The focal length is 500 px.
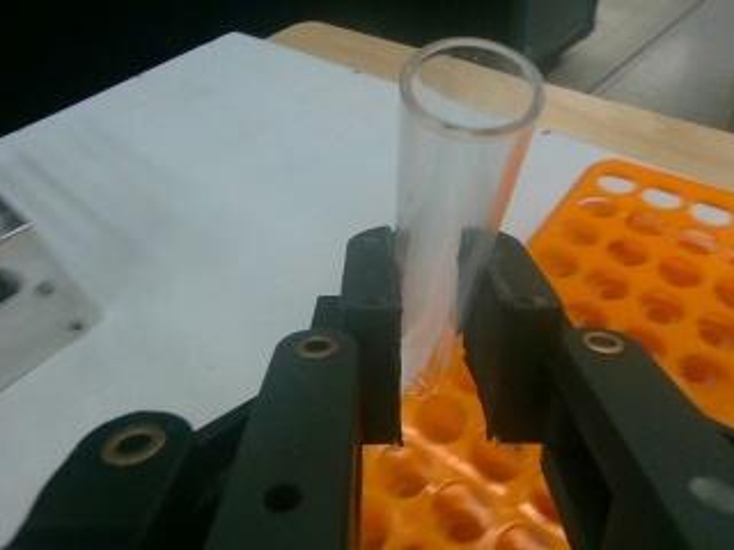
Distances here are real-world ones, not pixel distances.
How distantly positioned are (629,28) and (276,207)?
2.246 meters

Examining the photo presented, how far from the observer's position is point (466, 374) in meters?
0.185

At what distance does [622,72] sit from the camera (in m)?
1.763

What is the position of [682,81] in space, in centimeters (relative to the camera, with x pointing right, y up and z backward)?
(110.4, 67.9, -167.4)

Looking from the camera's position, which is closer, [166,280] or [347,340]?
[347,340]

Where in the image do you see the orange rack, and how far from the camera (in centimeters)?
(686, 310), 19.1 centimeters

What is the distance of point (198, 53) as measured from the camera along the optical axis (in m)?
0.545

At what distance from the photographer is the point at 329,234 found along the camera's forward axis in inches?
12.70

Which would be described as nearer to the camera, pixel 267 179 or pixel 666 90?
pixel 267 179

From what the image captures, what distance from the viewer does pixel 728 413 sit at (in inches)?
6.35

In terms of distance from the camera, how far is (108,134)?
0.449 m

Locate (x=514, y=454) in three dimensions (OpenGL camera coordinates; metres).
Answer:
(0.049, -0.060, -0.163)

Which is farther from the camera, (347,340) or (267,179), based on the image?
(267,179)

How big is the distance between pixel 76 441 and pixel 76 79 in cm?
65.4

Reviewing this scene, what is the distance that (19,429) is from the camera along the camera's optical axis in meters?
0.255

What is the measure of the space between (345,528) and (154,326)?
0.888 ft

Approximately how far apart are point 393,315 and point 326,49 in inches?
21.78

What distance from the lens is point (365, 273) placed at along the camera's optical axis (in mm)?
88
